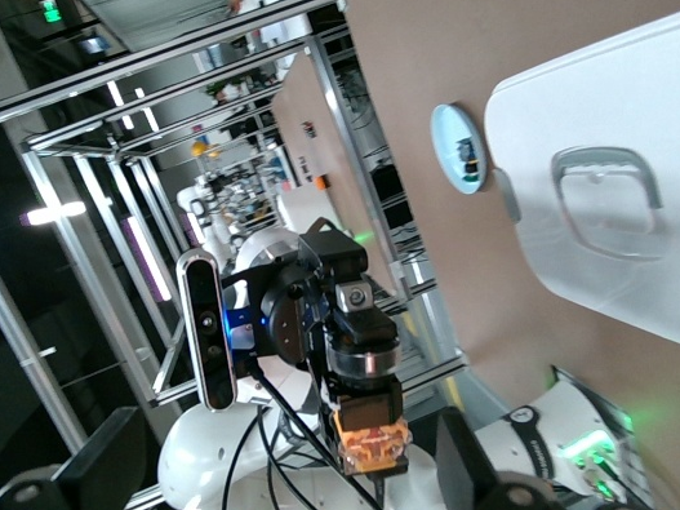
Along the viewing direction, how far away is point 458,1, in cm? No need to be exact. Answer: Around 78 centimetres.
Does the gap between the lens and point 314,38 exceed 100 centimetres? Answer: Yes
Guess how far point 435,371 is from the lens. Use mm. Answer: 1735 millimetres or so.
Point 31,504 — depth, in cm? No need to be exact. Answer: That's 10 centimetres.
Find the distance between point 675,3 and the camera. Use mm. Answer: 442 millimetres from the camera.
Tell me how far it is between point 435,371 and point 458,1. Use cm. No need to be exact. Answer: I'd say 125 centimetres.
